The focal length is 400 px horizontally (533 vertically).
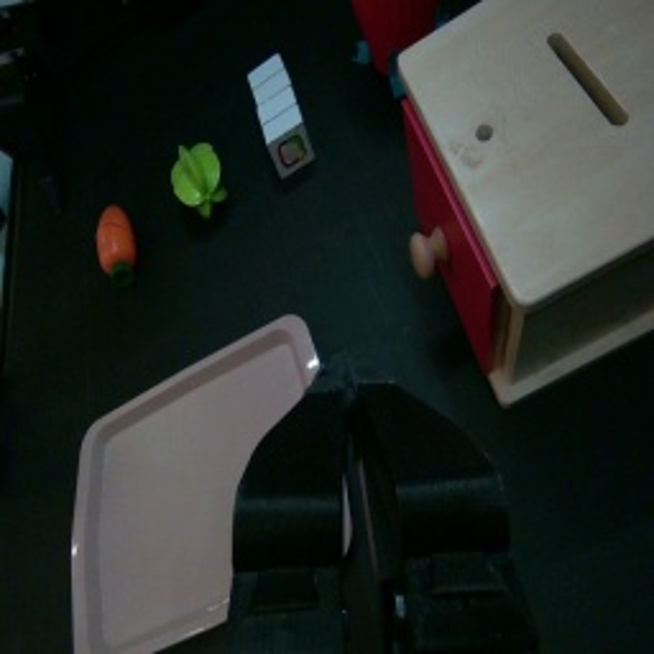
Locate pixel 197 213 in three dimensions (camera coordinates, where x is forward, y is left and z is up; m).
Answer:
(0.441, 0.142, 0.095)

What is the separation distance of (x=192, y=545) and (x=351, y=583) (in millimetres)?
125

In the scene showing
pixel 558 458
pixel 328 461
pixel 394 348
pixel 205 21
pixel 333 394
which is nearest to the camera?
pixel 328 461

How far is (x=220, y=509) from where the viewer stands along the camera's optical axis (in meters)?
0.31

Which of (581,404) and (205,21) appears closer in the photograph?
(581,404)

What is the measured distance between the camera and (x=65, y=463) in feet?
1.22

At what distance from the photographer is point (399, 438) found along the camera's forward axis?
0.09 metres

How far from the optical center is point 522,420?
0.26 metres

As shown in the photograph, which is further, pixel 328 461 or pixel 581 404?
pixel 581 404

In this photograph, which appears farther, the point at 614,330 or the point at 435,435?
the point at 614,330

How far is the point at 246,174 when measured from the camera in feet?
1.44

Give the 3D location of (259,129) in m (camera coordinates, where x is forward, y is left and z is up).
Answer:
(0.462, 0.078, 0.172)

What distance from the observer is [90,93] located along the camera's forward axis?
634 millimetres

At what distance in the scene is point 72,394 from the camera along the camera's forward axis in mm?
402

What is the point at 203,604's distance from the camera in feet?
0.93

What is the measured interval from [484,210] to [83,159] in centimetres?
57.5

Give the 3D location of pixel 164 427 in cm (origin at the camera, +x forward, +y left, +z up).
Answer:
(34.9, 14.2, -6.5)

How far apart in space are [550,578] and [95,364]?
415 mm

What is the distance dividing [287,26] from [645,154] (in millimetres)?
460

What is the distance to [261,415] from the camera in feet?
1.06

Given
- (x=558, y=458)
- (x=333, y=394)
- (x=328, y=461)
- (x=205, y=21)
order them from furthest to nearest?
(x=205, y=21), (x=558, y=458), (x=333, y=394), (x=328, y=461)

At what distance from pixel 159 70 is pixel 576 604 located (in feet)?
2.18

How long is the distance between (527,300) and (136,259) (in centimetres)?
39.1
